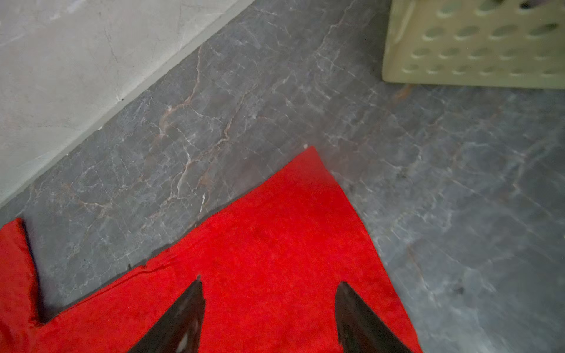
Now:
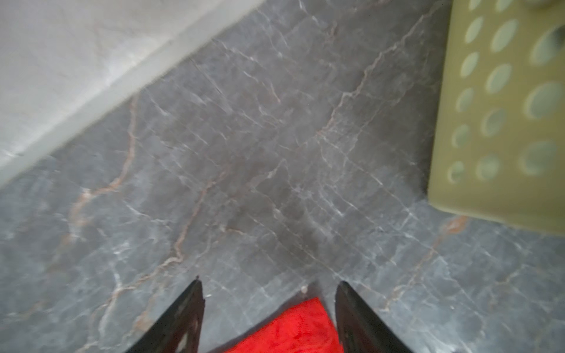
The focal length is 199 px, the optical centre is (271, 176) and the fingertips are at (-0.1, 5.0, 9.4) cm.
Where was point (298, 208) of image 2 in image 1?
[302, 98]
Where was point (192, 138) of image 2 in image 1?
[236, 66]
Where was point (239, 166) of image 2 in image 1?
[265, 79]
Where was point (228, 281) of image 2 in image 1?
[257, 148]
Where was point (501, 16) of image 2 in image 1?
out of view
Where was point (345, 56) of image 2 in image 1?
[332, 3]
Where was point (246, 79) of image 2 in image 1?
[269, 26]
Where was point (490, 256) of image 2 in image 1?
[425, 110]
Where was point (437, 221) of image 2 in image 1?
[390, 93]
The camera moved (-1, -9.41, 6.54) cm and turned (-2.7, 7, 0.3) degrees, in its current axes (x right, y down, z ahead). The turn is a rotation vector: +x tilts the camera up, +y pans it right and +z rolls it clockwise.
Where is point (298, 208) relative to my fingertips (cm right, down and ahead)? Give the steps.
In image 1: (302, 98)
Lens distortion: small
With the camera's turn undone = (302, 98) rotated by (2.7, -7, -0.3) degrees = (277, 88)
Disparity in y = 88 - 208 = -120 px
Pixels from centre = 88 - 176 = -88 px
Depth = (focal length * move down - pixels from centre * move ahead) / disparity = (199 * (-9.41) - (-88) * 6.54) / (-120) = (-1872.59 - (-575.52)) / (-120) = -1297.07 / (-120) = 10.8 cm
Right of the camera = (x - centre x) * depth / focal length = (298 - 271) * 10.8 / 199 = 1.5 cm
Down from the camera = (y - centre y) * depth / focal length = (208 - 176) * 10.8 / 199 = 1.7 cm
From the fingertips = (right, down, depth) - fingertips = (1.5, 1.7, 10.8) - (-0.1, 5.0, 9.4) = (1.6, -3.3, 1.4) cm
Between the fingers? no
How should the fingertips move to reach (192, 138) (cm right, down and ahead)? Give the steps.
In image 1: (236, 66)
Lens distortion: small, but non-square pixels can throw off triangulation
Depth ~ 13.2 cm
Right of the camera = (x - centre x) * depth / focal length = (192 - 271) * 13.2 / 199 = -5.2 cm
Down from the camera = (y - centre y) * depth / focal length = (138 - 176) * 13.2 / 199 = -2.5 cm
From the fingertips = (right, down, depth) - fingertips = (-5.2, -2.5, 13.2) - (-0.1, 5.0, 9.4) = (-5.1, -7.5, 3.8) cm
Between the fingers? no
